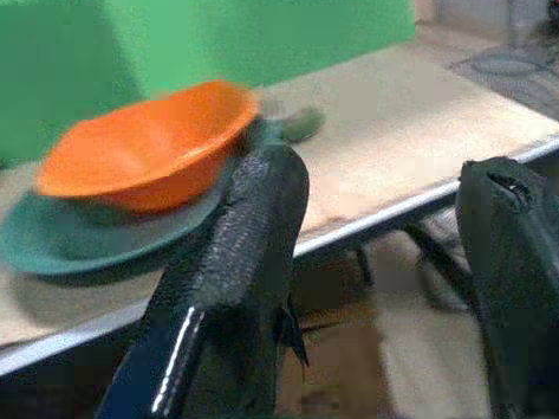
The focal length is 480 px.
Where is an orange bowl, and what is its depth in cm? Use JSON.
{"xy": [151, 155], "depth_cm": 47.7}
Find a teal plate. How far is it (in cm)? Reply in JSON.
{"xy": [51, 236], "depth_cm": 38.2}
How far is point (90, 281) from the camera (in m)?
0.34
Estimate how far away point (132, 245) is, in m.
0.36
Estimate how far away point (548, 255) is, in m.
0.07
